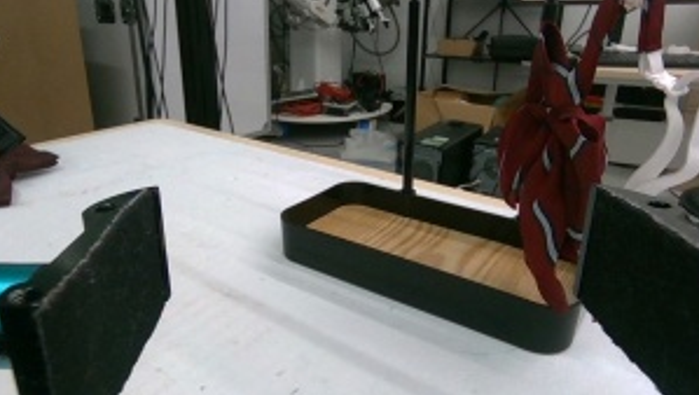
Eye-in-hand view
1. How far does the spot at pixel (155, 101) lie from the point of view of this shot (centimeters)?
139.4 centimeters
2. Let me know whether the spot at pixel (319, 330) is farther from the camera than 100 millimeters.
yes
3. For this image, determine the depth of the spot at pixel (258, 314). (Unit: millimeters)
298 millimeters
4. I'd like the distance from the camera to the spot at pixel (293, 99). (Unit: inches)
119.7 inches
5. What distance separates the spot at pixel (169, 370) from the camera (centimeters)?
25.1 centimeters
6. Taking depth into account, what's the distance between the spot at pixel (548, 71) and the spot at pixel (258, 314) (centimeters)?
21.2 centimeters
